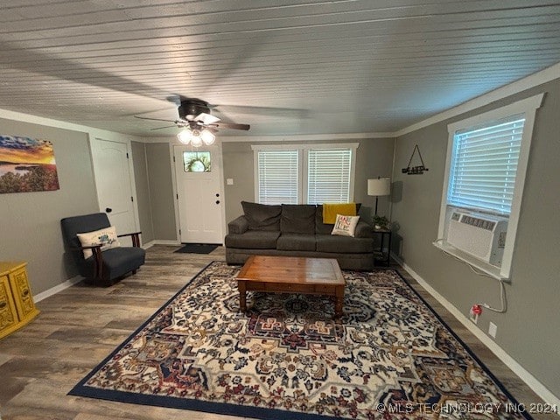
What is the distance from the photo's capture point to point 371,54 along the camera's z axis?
1393 mm

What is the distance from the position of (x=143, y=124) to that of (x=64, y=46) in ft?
7.31

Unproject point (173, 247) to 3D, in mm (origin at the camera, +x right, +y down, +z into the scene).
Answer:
(-2221, 777, 4836)

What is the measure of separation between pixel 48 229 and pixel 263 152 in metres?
3.38

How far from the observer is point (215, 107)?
98.7 inches

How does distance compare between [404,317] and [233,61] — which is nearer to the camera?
[233,61]

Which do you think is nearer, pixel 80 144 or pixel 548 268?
pixel 548 268

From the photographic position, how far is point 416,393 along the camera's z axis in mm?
1585

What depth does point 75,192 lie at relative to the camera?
329 centimetres

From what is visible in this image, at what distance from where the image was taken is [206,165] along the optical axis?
4723 millimetres

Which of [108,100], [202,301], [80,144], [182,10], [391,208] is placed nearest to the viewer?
[182,10]

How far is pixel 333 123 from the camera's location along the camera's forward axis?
136 inches

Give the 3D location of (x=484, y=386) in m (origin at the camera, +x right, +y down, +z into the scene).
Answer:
(1.44, 1.24, 1.63)

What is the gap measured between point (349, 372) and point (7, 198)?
383cm

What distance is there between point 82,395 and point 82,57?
2.20 meters

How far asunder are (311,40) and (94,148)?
3.82m

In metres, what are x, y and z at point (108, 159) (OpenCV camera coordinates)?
(-2.86, -0.84, 3.85)

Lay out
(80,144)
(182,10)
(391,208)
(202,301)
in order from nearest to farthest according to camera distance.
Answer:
(182,10), (202,301), (80,144), (391,208)

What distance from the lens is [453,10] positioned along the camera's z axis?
1013mm

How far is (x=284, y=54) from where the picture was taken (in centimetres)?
138

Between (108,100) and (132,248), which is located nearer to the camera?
(108,100)

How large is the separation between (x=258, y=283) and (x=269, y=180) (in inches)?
104

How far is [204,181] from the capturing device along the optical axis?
477 cm
